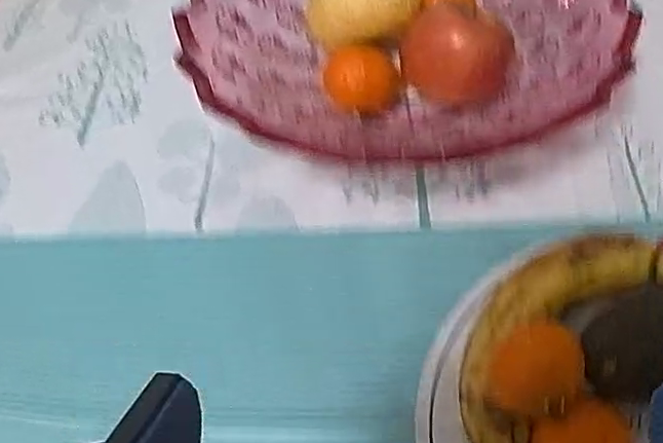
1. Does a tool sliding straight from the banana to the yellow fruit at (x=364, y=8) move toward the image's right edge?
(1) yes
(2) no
(2)
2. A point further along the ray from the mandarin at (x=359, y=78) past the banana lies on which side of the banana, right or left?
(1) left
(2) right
(2)
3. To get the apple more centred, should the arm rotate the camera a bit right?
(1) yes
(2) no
(1)
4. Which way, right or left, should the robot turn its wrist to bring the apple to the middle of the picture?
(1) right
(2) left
(1)
